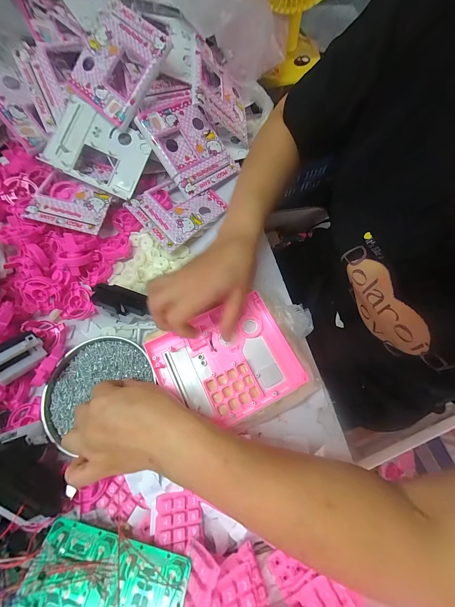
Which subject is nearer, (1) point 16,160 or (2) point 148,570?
(2) point 148,570

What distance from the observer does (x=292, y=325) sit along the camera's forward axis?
1.025 feet

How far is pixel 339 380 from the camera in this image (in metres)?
0.379

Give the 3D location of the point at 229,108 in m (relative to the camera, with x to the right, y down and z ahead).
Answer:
(0.003, -0.350, 0.415)

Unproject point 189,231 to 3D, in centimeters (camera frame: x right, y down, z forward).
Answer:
(-6.0, -11.5, 37.2)

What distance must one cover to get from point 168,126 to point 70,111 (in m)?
0.158

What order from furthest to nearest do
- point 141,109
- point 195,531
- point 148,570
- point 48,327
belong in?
point 141,109 → point 48,327 → point 195,531 → point 148,570

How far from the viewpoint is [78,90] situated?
36.5 cm

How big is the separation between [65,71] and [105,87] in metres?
0.109

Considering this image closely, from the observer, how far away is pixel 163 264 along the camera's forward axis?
367 millimetres

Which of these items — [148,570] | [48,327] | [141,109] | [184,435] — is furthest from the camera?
[141,109]

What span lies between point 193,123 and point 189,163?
0.065 m

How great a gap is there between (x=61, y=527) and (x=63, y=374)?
15.8cm

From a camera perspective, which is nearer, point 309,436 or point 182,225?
point 309,436

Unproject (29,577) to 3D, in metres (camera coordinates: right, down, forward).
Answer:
(-0.181, 0.250, 0.212)

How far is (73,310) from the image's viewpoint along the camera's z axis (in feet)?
1.097

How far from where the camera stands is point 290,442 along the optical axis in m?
0.291

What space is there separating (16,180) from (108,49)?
0.246 metres

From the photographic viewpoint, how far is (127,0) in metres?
0.363

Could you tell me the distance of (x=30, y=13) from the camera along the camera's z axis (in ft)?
1.176

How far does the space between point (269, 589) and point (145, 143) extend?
0.597m

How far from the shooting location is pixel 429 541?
162mm

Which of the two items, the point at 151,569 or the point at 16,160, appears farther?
the point at 16,160
